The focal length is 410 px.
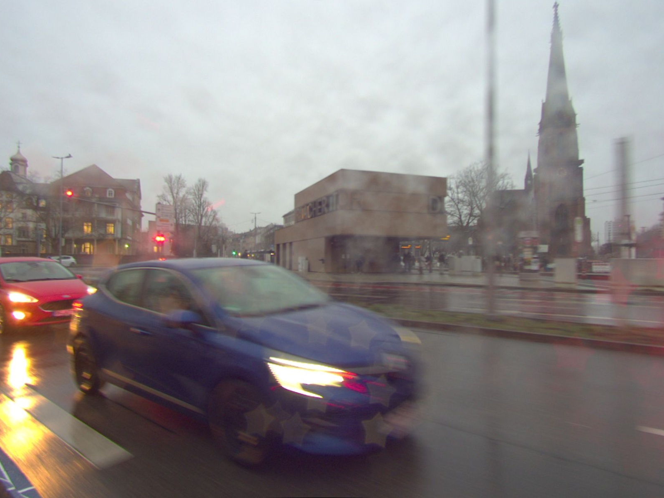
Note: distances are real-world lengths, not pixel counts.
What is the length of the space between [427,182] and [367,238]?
6.29 m

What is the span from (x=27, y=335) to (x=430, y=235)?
2826 centimetres

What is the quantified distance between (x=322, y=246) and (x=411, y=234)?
7.18m

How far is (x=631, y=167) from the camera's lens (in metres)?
7.44

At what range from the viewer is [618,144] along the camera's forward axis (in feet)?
24.4

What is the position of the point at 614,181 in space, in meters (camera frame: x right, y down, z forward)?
(5.02, -1.16, 7.49)

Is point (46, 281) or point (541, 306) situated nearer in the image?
point (46, 281)

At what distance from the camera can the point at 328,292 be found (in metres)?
4.22

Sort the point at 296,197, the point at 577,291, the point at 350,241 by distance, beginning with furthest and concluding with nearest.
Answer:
the point at 296,197
the point at 350,241
the point at 577,291

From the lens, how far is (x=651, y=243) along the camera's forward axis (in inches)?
266

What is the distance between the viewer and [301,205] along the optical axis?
39.7 m

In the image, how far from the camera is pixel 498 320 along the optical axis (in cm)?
825

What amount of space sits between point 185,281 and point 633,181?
7.41 meters

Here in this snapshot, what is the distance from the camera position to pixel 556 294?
740 inches

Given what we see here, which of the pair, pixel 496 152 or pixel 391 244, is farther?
pixel 391 244

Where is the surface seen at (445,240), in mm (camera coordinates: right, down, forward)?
(10067, -777, 37086)

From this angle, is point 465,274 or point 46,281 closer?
point 46,281

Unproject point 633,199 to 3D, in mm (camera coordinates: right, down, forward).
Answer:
(5122, -815, 7177)

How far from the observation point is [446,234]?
32911 millimetres

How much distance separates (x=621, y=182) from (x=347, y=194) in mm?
23261

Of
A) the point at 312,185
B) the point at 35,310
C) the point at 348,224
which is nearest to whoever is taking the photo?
the point at 35,310

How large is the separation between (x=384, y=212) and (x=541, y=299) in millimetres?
18253

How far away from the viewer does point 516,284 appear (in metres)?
22.0
